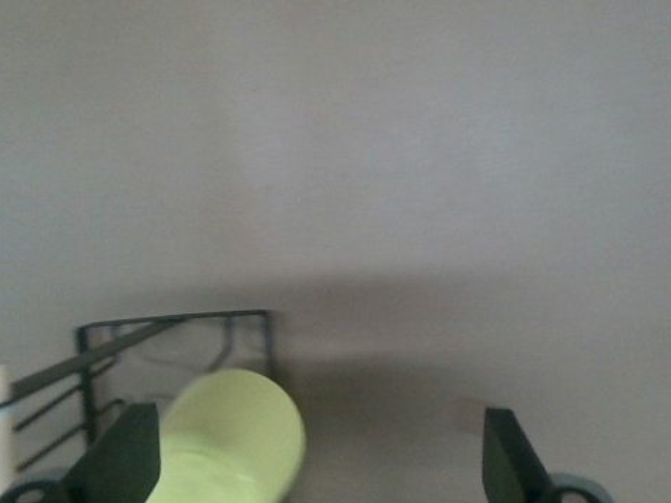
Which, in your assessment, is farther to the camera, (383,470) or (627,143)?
(383,470)

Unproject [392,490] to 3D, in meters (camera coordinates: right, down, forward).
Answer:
(0.038, 0.156, 0.366)

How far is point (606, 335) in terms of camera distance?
1.125 feet

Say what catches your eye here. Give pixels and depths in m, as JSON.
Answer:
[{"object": "yellow cup", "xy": [220, 466], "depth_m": 0.210}]

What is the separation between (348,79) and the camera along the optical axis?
0.35m

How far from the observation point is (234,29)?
0.36m

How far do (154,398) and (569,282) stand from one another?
283mm

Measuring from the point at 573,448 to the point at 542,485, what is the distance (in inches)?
10.65

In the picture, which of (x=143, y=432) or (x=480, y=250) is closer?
(x=143, y=432)

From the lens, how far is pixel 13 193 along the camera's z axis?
0.39 metres

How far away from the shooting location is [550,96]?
1.108 feet

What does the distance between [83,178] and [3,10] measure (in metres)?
0.13

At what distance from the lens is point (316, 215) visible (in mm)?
361

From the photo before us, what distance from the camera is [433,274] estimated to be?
35.4cm

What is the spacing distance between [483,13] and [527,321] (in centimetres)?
19.9

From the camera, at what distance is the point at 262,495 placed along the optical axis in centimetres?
21.9

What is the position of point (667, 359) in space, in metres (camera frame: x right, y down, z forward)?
(0.209, 0.068, 0.339)
